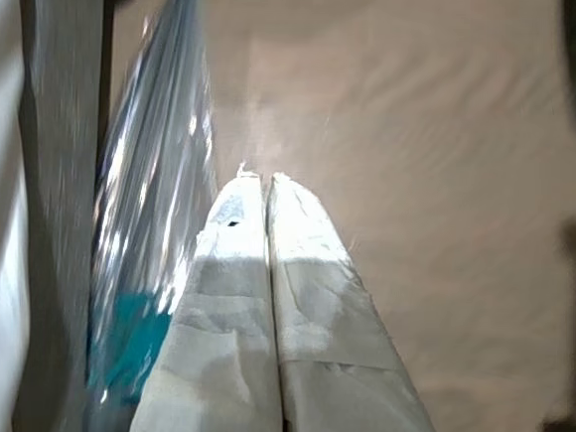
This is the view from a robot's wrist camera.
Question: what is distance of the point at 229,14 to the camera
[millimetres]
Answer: It's roughly 688 millimetres from the lens.

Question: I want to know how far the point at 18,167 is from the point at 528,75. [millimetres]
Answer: Best guess: 578 millimetres.

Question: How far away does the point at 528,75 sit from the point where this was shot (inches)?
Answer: Depth: 28.1 inches.

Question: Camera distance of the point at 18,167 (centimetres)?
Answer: About 29.3 centimetres.

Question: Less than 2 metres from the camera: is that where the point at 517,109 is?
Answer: yes

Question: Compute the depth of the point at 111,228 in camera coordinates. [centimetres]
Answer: Around 59.0 centimetres.

